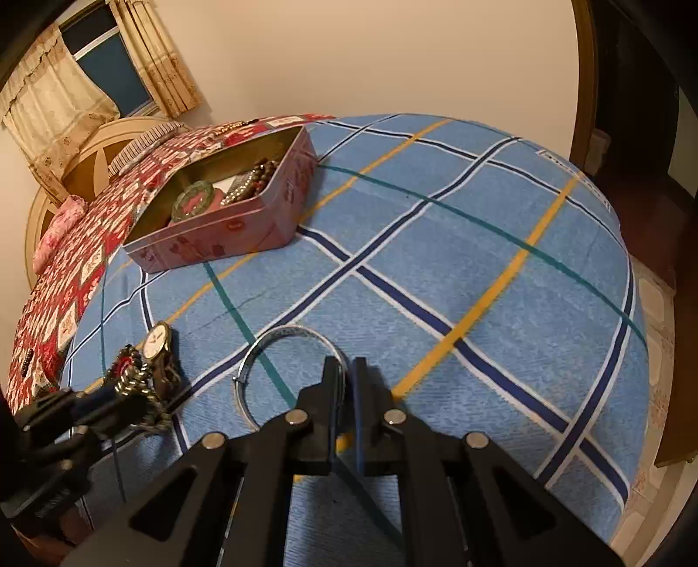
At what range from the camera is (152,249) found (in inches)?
8.21

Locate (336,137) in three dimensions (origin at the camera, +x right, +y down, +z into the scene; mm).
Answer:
(-6, -197, 287)

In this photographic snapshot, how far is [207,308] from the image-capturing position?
7.18 inches

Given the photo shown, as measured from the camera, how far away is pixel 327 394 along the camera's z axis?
0.09 m

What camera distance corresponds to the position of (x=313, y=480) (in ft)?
0.32

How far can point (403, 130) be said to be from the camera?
25.0cm

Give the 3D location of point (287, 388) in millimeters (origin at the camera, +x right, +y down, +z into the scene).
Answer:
(-28, 47, 130)

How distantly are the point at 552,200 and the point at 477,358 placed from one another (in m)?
0.14

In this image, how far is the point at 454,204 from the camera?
16.8 cm

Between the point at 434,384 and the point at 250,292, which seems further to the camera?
the point at 250,292

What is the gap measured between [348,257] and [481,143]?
183 mm

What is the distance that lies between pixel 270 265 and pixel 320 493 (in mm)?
150

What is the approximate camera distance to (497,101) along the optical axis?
2.345ft

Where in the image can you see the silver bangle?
(258,347)

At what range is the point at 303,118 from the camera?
506 mm

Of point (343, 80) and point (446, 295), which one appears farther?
point (343, 80)

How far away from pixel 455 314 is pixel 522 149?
0.20 metres
